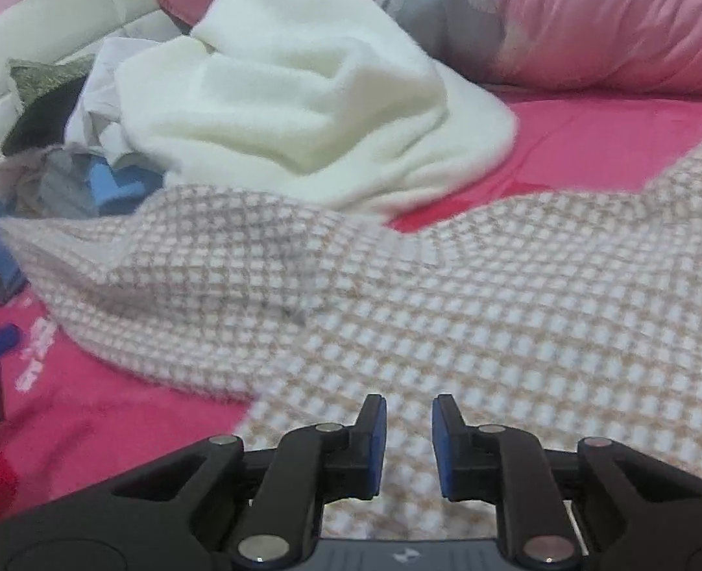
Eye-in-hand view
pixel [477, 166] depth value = 37.6 cm
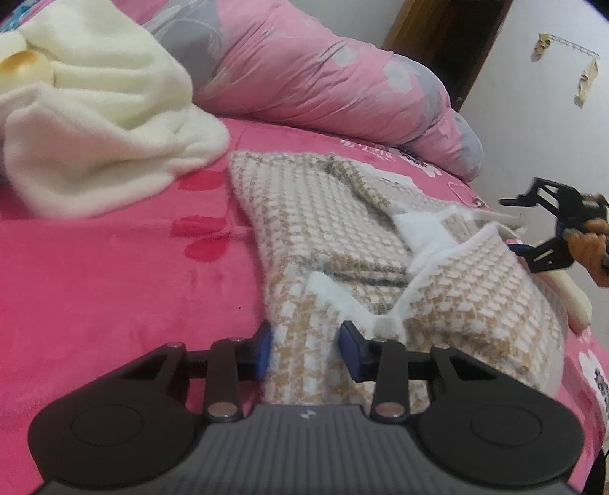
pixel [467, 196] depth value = 73.0 cm
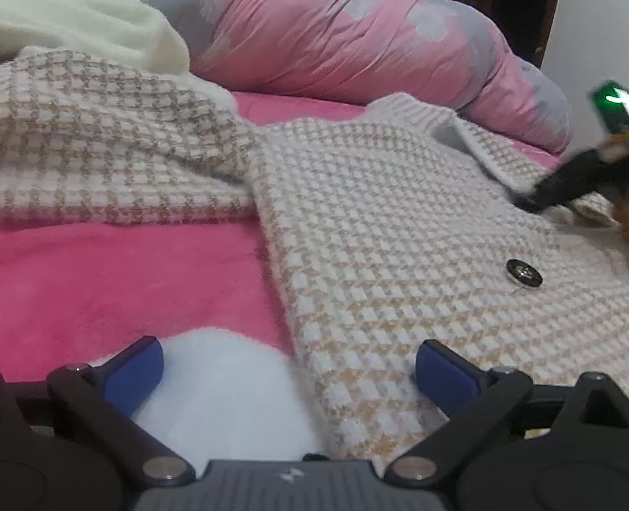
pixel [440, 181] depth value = 36.5 cm
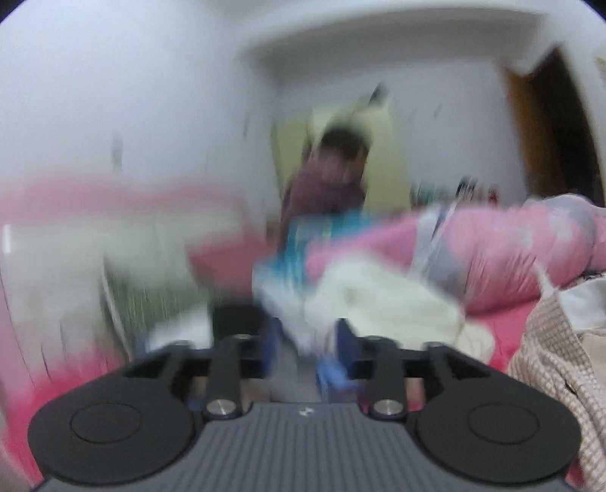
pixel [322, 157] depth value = 102.2 cm
